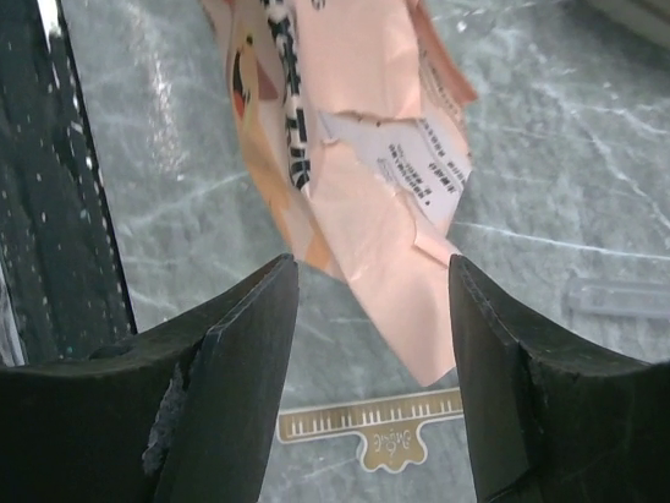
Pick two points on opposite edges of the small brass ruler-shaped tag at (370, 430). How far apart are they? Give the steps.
True size: about 5.0 cm
Edges: (366, 400), (376, 470)
Apparent size = sqrt((376 - 366)^2 + (470 - 400)^2) = 71 px
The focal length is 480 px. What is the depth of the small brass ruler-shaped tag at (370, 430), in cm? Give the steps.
Depth = focal length * true size / apparent size = 480 * 5.0 / 71 = 33.8 cm
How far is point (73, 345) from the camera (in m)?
0.294
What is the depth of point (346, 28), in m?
0.218
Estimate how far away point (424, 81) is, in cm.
24.4
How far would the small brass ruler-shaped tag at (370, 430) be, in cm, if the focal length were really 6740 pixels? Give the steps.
Depth = focal length * true size / apparent size = 6740 * 5.0 / 71 = 474.6 cm
